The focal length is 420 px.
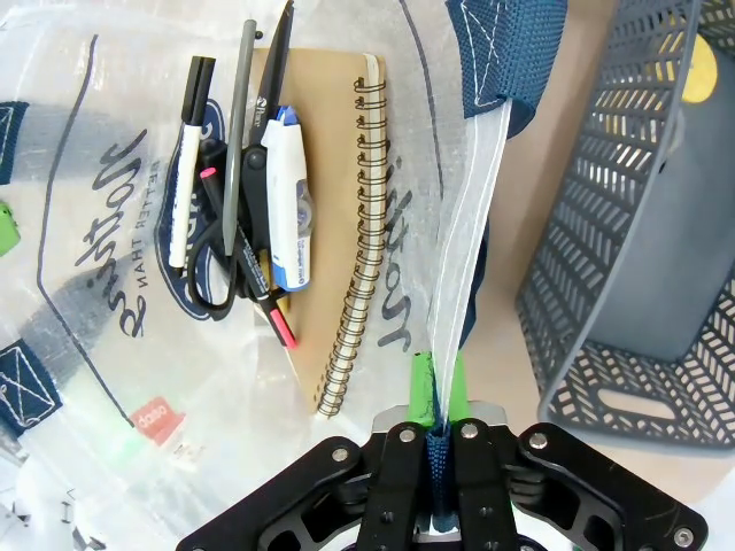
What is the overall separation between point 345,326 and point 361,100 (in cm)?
8.8

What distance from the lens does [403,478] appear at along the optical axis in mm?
87

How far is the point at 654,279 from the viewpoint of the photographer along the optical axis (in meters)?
0.283

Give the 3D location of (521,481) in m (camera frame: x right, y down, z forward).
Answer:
(0.040, 0.048, 0.091)

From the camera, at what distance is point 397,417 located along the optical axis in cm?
11.5

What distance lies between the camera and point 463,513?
0.073 meters

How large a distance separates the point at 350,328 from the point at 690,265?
0.298 metres

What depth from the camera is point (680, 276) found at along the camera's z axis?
0.907 feet

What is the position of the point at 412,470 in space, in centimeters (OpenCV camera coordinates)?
(1.2, 4.2, 8.9)

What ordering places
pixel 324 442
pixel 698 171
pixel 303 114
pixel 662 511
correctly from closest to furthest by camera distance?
1. pixel 662 511
2. pixel 324 442
3. pixel 303 114
4. pixel 698 171

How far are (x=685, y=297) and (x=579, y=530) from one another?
30.6 cm

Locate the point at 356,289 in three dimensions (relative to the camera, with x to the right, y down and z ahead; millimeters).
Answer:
(-2, 1, 160)

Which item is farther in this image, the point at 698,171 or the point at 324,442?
the point at 698,171

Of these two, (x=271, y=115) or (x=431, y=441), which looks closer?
(x=431, y=441)

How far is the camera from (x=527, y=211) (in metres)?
0.289

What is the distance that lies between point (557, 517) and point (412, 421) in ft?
0.152

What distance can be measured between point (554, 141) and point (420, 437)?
0.824 feet

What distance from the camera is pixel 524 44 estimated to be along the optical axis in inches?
3.18

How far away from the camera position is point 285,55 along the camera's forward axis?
5.65 inches

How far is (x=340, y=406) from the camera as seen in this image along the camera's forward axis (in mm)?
186

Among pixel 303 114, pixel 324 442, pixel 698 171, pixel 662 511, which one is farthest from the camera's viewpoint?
pixel 698 171

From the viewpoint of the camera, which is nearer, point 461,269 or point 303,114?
point 461,269

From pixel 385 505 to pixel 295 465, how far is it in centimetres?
2.6
